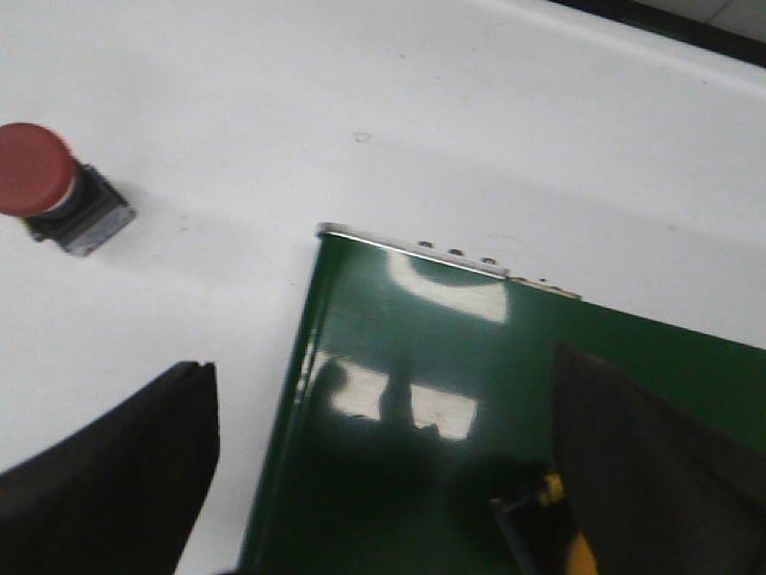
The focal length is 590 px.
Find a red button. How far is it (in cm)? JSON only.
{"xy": [36, 161], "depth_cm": 23.0}
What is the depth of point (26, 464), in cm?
7.5
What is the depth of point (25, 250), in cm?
29.7
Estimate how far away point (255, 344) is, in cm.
29.9
